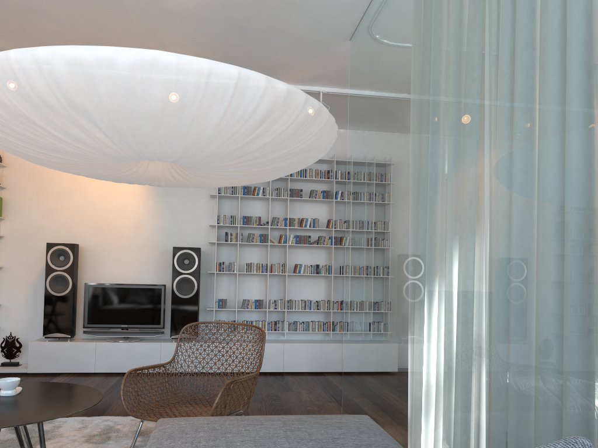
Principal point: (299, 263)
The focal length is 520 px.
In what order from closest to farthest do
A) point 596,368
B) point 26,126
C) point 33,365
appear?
1. point 596,368
2. point 26,126
3. point 33,365

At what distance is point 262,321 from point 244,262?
0.71 m

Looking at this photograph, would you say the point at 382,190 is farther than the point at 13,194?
No

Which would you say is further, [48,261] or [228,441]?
[48,261]

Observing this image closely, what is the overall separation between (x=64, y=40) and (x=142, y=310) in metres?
2.69

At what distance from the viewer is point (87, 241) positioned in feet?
18.4

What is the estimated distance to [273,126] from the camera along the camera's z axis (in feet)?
5.64

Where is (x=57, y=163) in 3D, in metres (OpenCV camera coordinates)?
(-0.94, -0.39, 2.01)

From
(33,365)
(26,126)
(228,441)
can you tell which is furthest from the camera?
(33,365)

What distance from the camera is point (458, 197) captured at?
6.49 feet

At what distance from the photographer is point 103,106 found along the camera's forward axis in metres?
1.51

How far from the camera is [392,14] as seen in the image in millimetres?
2836

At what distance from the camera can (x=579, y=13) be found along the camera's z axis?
132 centimetres

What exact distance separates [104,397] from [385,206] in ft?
9.54

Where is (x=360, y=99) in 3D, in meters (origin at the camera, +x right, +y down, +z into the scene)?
(0.41, -1.09, 3.45)

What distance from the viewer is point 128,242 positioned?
566 cm

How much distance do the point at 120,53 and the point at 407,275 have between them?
1607 millimetres

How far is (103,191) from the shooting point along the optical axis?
5638 millimetres

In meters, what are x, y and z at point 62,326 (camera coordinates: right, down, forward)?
(-2.39, 0.64, 5.23)

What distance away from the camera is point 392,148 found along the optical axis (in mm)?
2762

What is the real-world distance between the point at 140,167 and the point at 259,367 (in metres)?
1.54

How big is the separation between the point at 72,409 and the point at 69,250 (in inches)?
140

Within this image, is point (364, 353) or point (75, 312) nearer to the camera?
point (364, 353)
